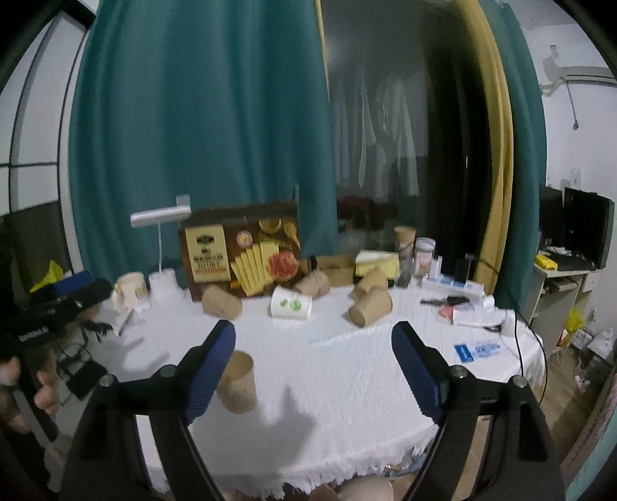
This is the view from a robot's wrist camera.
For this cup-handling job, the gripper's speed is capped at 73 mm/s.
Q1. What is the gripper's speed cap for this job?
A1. 73 mm/s

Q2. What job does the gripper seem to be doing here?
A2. Probably picking up or arranging paper cups

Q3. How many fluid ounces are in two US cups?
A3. 16 fluid ounces

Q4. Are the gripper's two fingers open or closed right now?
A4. Open

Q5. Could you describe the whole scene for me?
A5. A gripper with two dark fingers faces a table covered in a white cloth, with several paper cups, a brown box, a white lamp and assorted small items on it. Behind the table are teal and yellow curtains and a dark window. A monitor stands on a desk at the right, and part of another device and a hand show at the left.

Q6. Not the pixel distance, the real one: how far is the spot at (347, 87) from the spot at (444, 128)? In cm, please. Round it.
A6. 55

